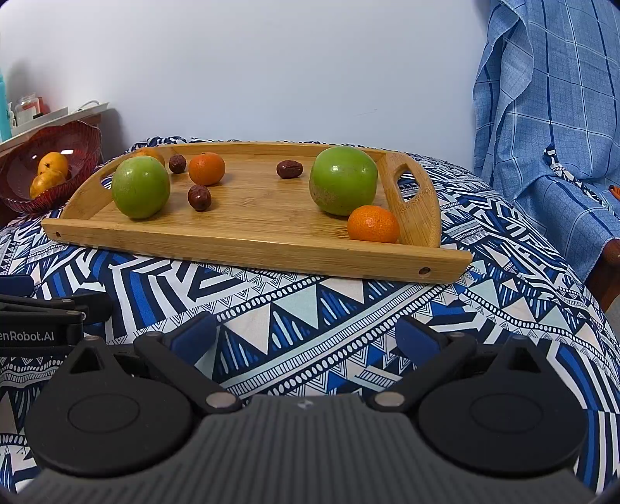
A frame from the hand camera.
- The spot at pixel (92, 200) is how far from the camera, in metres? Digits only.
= 0.250
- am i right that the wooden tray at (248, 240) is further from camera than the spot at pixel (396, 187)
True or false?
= False.
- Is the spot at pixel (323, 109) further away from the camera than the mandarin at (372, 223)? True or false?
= True.
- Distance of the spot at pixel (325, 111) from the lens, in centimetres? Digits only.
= 59.7
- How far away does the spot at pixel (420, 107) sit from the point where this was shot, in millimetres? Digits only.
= 566
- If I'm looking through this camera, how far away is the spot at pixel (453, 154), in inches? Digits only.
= 24.3
